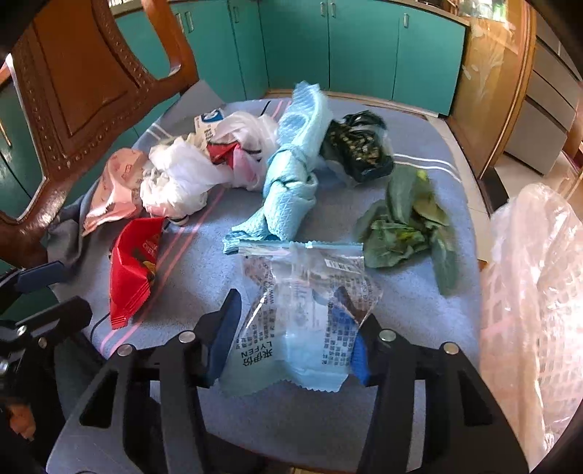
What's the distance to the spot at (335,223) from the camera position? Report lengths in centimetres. About 16.3 centimetres from the camera.
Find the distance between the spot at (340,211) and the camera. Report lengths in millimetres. The camera is 168 millimetres from the spot at (340,211).
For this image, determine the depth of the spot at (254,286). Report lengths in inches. Estimated at 4.2 inches.
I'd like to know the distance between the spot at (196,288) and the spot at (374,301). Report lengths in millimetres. 115 millimetres or so.
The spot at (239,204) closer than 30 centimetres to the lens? yes
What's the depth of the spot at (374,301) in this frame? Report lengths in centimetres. Approximately 9.0 centimetres.
